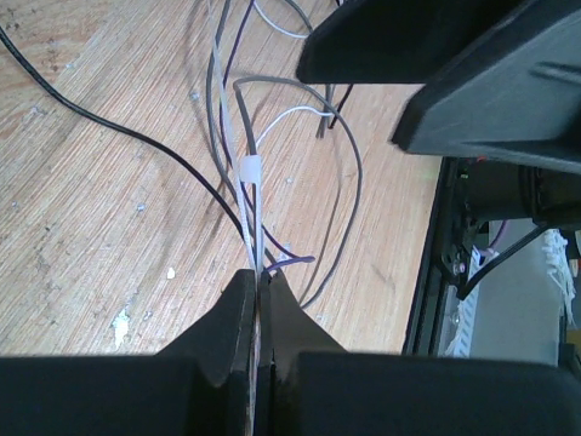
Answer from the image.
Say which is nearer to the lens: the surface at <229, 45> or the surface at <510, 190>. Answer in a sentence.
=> Weighing the surface at <229, 45> against the surface at <510, 190> for camera distance, the nearer is the surface at <229, 45>.
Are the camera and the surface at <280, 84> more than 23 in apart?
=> No
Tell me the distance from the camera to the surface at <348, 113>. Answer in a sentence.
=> From the viewpoint of this photo, the surface at <348, 113> is 14.3 in away.
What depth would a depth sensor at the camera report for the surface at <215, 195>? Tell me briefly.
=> The depth of the surface at <215, 195> is 9.8 in.
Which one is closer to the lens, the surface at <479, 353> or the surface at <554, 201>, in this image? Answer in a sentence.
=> Between the surface at <479, 353> and the surface at <554, 201>, the lens is nearest to the surface at <554, 201>.
